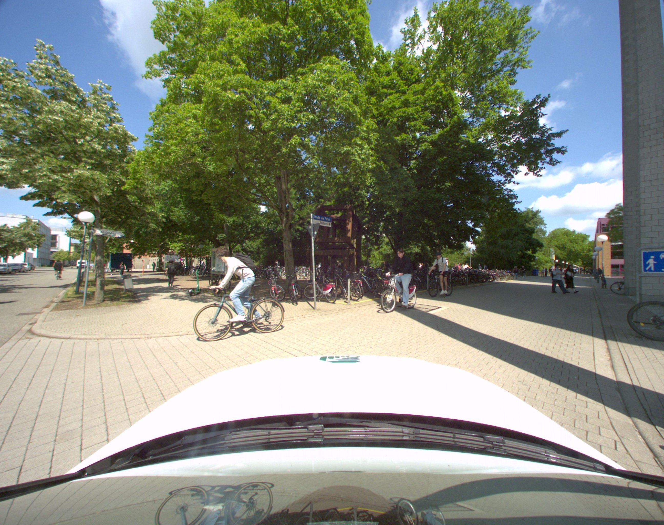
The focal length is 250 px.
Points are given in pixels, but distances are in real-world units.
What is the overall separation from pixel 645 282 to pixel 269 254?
46.3 meters

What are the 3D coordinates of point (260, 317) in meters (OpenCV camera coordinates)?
(-1.59, 1.16, 5.18)

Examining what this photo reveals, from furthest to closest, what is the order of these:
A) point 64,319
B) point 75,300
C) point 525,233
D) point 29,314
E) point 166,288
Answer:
point 525,233 → point 166,288 → point 75,300 → point 29,314 → point 64,319

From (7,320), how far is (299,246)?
35.5 metres

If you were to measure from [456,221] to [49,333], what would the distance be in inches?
613

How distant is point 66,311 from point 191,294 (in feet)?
12.6

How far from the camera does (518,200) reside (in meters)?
19.6

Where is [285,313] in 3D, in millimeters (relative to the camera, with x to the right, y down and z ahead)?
(-1431, 1442, 6961)

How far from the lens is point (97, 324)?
5.88 meters

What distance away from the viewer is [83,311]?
24.7ft

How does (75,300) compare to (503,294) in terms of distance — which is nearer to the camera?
(75,300)

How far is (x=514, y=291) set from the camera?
45.3 ft

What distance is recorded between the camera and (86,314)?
7101 millimetres

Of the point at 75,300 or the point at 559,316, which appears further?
the point at 75,300

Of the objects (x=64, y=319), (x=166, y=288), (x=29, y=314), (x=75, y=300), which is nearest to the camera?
(x=64, y=319)

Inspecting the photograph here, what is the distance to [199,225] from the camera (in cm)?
1743

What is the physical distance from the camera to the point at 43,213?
620 inches

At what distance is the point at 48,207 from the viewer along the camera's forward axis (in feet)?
53.3

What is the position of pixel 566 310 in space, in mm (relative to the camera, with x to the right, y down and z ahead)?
(7170, 1536, 7767)

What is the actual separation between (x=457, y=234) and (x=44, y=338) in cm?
1666

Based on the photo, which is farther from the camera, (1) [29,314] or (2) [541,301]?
(2) [541,301]

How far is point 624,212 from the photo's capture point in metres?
12.8

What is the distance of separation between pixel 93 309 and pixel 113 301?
1189 mm
